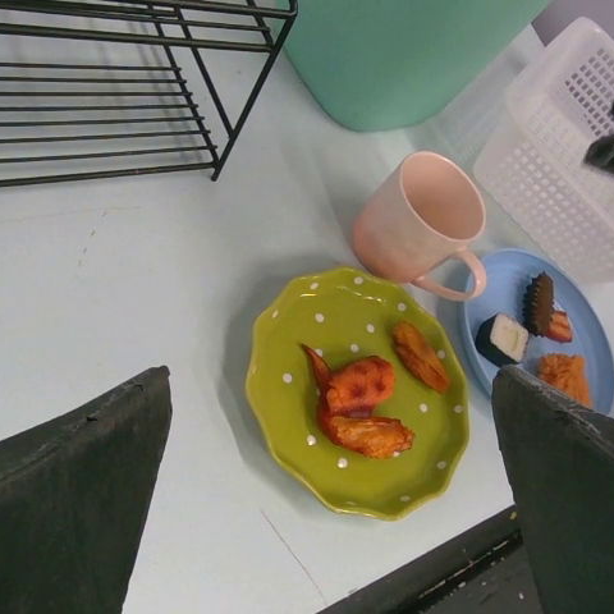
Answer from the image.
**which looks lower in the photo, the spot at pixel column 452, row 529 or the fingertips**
In the photo, the spot at pixel column 452, row 529 appears lower than the fingertips.

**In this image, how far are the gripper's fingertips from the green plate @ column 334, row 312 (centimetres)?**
Around 30.1 centimetres, I'd say.

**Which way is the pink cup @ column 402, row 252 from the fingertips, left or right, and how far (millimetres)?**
57 millimetres to the right, approximately.

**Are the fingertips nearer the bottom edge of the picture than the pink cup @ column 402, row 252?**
Yes.

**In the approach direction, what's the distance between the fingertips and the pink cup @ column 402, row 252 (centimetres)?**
Around 24.9 centimetres forward.

